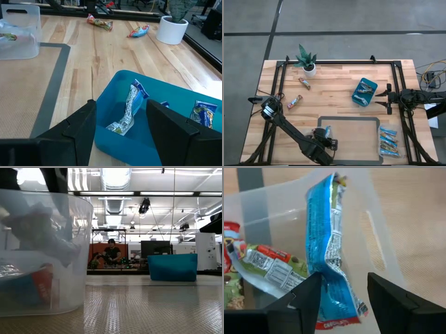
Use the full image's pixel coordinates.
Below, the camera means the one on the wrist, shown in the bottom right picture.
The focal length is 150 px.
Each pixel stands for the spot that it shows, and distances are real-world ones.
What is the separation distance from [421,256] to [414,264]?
0.75 inches

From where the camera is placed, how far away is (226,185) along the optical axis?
0.512 feet

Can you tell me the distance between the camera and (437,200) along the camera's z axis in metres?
0.253

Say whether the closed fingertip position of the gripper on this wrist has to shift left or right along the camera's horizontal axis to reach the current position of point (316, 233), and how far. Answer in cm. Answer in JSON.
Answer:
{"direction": "left", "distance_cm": 2.0}

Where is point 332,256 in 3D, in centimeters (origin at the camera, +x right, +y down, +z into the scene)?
(-0.2, 0.4, 10.2)

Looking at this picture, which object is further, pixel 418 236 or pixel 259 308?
pixel 418 236

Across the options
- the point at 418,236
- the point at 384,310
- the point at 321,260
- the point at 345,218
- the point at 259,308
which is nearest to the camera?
the point at 384,310

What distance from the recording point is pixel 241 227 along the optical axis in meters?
0.160

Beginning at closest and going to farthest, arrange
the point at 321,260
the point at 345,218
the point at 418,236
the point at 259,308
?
the point at 321,260, the point at 259,308, the point at 345,218, the point at 418,236

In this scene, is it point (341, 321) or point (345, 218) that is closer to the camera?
point (341, 321)

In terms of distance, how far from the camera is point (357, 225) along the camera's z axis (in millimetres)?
205

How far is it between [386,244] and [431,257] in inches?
3.54

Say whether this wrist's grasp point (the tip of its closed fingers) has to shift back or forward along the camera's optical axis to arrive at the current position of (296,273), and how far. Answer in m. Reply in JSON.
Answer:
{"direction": "forward", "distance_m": 0.031}

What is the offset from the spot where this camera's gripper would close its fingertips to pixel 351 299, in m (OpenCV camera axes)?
(0.005, 0.013, -0.006)

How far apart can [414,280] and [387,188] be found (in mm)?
147

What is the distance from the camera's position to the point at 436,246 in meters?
0.251

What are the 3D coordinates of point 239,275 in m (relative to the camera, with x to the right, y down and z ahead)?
(-0.085, 0.022, 0.129)

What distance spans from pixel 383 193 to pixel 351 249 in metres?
0.096

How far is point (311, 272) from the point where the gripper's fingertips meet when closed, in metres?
0.024

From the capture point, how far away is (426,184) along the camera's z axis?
245 mm

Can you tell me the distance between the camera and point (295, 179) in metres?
0.179

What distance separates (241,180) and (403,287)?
0.254m

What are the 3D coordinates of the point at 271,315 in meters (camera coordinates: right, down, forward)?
(-0.016, 0.016, 0.036)

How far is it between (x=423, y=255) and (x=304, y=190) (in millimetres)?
204

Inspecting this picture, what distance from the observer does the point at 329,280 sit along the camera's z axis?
0.342 feet

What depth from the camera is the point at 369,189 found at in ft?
0.693
